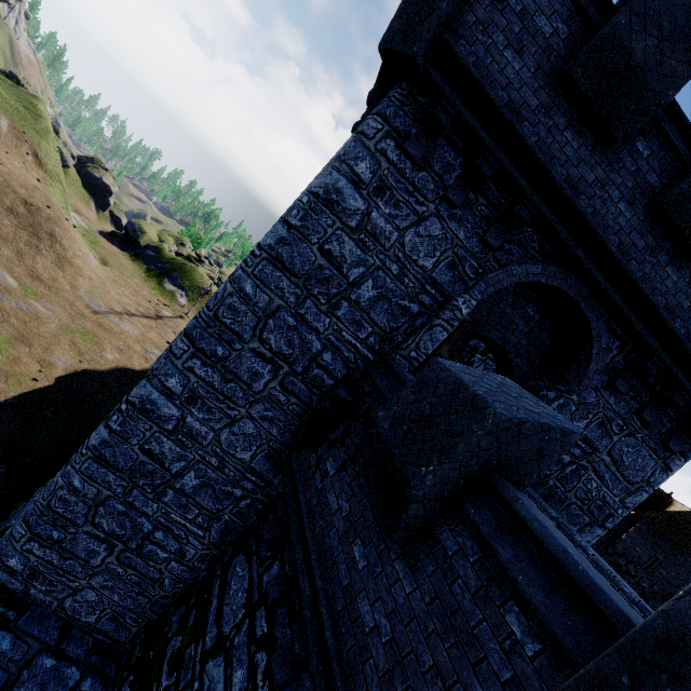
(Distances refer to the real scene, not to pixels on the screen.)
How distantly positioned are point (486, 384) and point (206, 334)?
460cm

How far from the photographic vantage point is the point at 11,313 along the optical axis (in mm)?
15453

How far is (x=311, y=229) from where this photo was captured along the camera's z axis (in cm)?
582

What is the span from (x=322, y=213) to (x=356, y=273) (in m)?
1.15

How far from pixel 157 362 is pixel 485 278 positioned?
6.17m

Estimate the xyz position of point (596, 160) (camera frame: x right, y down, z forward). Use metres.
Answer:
(3.98, -2.94, 5.48)

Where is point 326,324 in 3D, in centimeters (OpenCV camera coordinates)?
(-34, -38, 621)

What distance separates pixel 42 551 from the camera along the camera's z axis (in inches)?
266

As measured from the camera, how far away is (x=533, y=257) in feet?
20.5

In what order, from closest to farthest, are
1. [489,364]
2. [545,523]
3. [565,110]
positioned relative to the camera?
[545,523]
[565,110]
[489,364]

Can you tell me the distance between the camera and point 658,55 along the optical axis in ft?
15.5

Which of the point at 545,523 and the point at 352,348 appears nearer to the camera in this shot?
the point at 545,523

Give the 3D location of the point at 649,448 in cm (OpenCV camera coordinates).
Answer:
(650, 221, 739)

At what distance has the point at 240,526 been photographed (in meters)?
7.00

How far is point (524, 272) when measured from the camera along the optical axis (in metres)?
6.21

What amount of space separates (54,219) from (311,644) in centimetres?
2780

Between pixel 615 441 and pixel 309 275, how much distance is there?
722 cm

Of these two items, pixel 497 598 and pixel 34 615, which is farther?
pixel 34 615

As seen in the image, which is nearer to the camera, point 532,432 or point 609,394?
point 532,432

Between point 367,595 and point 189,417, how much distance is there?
430cm

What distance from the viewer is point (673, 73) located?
4797 millimetres

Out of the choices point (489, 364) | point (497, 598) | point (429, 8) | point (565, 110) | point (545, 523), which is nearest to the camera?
point (497, 598)

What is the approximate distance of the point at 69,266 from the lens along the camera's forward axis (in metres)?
21.6
